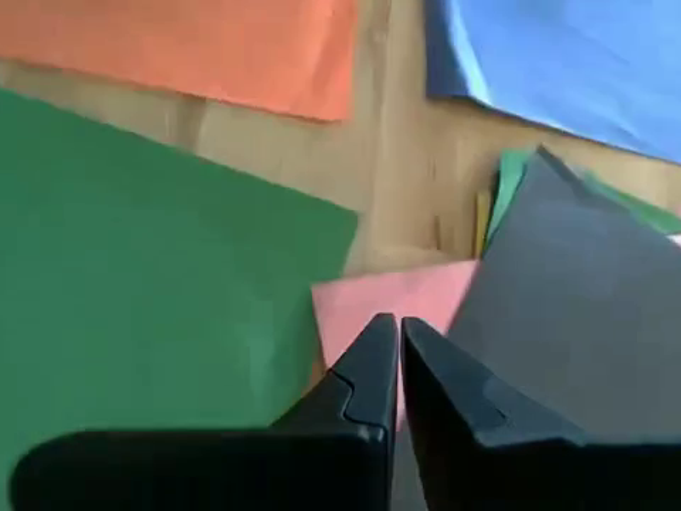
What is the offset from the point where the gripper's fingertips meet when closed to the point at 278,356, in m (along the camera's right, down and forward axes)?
(-0.041, 0.024, 0.087)

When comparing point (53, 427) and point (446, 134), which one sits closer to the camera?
point (53, 427)

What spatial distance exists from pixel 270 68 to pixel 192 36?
0.136ft

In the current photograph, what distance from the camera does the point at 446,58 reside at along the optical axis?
267 millimetres

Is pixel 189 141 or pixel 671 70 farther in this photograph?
pixel 671 70

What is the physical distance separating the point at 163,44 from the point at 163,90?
0.086ft

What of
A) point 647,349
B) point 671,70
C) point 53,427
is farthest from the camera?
point 671,70

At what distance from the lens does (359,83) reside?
249mm

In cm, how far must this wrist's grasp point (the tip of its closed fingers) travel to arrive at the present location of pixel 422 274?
11.4

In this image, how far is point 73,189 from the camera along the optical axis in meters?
0.198

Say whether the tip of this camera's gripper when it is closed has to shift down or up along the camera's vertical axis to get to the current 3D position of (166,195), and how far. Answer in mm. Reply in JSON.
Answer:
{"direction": "up", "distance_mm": 46}

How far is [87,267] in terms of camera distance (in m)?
0.190

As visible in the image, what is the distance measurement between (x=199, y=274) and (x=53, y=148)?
0.084 metres

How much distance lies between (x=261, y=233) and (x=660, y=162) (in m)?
0.254

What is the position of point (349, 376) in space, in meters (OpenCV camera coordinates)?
(0.001, 0.019, 0.073)

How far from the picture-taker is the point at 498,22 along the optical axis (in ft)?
0.944

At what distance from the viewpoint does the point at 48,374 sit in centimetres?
17.5

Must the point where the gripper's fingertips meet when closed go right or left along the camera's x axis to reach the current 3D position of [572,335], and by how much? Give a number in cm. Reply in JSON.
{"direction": "right", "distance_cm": 9.5}

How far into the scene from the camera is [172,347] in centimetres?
18.8

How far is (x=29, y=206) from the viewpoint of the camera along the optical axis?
19.2 centimetres

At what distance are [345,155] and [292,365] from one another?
10.6 cm

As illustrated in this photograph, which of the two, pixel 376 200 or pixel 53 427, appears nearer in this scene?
pixel 53 427

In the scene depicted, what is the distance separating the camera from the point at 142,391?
0.591 feet

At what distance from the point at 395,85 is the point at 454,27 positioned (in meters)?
0.063

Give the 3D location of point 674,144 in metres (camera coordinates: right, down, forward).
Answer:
(0.218, -0.073, 0.290)

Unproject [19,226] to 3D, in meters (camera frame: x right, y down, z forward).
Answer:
(-0.129, -0.012, 0.189)

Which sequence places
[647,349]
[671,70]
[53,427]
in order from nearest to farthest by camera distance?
[53,427], [647,349], [671,70]
